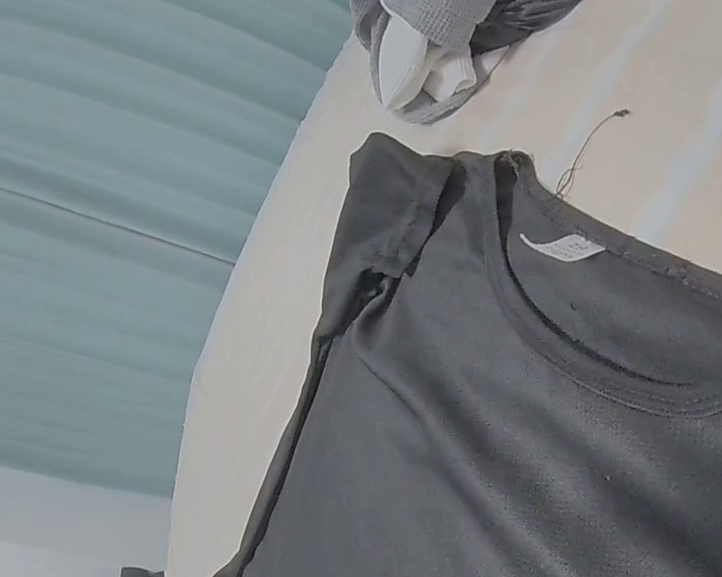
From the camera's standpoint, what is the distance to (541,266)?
187 mm

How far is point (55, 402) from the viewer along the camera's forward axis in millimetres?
1975

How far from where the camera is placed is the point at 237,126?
152.3 centimetres

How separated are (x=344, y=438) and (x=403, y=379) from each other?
0.252 ft

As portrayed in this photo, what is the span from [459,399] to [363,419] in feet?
0.321

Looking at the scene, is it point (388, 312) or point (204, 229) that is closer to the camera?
point (388, 312)

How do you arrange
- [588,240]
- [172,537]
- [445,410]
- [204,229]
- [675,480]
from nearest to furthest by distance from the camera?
[675,480]
[588,240]
[445,410]
[172,537]
[204,229]

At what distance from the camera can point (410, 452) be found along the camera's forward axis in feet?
0.730

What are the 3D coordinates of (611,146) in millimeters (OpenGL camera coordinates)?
(106, 66, -179)

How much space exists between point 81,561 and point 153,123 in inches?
83.83

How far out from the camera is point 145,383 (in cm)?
201.4

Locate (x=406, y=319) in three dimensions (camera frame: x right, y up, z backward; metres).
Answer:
(0.027, -0.018, -0.273)

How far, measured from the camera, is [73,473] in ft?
7.299

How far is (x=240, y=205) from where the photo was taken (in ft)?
5.481

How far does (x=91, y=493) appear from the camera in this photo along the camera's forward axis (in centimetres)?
224.9

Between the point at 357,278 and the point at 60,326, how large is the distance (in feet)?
6.404

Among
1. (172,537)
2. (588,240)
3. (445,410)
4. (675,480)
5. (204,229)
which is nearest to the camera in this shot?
(675,480)

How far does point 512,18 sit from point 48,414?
8.267 feet

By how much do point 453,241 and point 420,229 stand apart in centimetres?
3.7

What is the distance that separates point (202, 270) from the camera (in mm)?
1777

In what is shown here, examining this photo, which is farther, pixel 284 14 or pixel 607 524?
pixel 284 14

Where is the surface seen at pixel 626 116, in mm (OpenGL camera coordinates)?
(112, 81, -176)

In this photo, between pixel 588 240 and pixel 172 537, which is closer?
pixel 588 240
